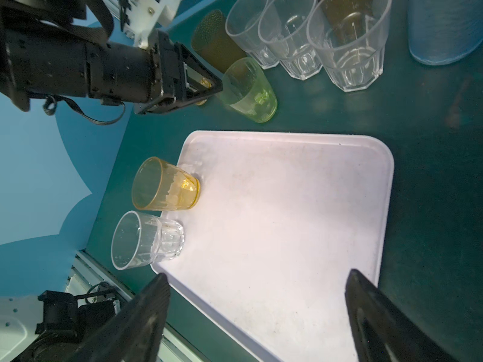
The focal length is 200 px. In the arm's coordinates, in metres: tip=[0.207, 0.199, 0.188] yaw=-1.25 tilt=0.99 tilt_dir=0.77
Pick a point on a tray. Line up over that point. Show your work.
Tray: pixel (284, 223)
Going straight down, the gripper lands at: (336, 264)
Error right in the picture: about -0.061 m
Error up in the picture: about 0.049 m
Picture right, in the arm's axes = (cos(yaw), sin(yaw)) = (cos(-1.25), sin(-1.25)) = (0.315, -0.949)
Picture up, in the arm's axes = (-sin(yaw), cos(yaw)) = (0.949, 0.315)
Move = error right * picture right + error up * picture up = -0.061 * (0.315, -0.949) + 0.049 * (0.949, 0.315) = (0.027, 0.073) m
Goal = tip + move = (0.207, 0.199) + (0.027, 0.073) = (0.234, 0.272) m
Length of the move = sqrt(0.027^2 + 0.073^2) = 0.078 m
Lined up already (within 0.02 m)? 0.078 >= 0.02, so no
